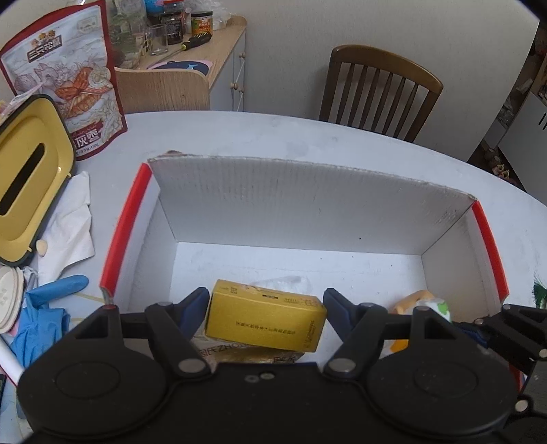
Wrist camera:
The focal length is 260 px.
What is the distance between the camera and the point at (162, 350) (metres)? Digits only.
0.064
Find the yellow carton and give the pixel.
(265, 316)
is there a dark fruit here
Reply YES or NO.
NO
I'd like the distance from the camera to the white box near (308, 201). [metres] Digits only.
0.196
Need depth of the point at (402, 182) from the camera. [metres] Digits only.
0.172
